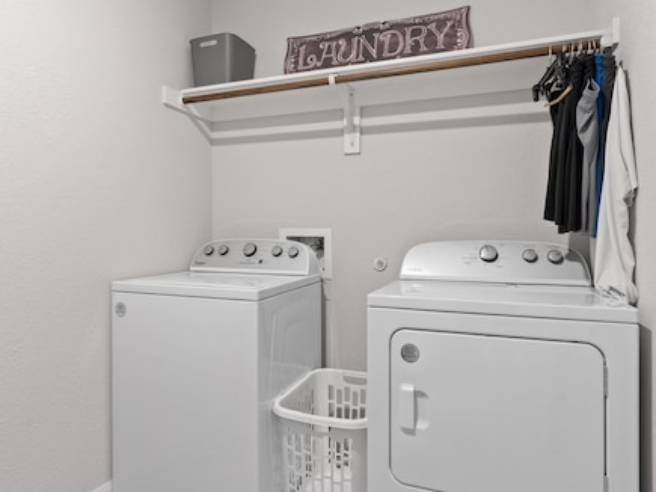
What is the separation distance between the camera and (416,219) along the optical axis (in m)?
2.15

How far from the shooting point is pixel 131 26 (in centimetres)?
196

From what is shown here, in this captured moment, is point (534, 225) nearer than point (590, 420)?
No

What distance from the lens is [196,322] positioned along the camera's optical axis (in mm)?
1650

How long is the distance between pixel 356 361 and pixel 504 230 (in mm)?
926

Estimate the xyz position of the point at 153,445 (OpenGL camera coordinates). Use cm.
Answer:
(-68, -78, -173)

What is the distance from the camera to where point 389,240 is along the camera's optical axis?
2.19 meters

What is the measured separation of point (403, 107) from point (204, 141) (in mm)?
1080

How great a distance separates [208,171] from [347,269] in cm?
97

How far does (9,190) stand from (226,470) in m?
1.21

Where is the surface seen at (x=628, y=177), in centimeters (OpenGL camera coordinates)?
(85, 19, -131)

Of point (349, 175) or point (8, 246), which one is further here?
point (349, 175)

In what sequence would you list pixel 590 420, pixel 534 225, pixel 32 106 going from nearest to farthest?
1. pixel 590 420
2. pixel 32 106
3. pixel 534 225

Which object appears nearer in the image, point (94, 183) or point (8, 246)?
point (8, 246)

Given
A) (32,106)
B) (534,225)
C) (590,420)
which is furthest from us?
(534,225)

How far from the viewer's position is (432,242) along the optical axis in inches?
80.4

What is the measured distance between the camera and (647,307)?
1.22 metres

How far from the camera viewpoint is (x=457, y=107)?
2.09 meters

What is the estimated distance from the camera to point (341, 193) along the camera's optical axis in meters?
2.28

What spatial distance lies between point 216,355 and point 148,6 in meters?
1.62

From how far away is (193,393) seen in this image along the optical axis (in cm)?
166

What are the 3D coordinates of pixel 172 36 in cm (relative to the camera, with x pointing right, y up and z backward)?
(-77, 103, -222)

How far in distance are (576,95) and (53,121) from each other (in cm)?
181
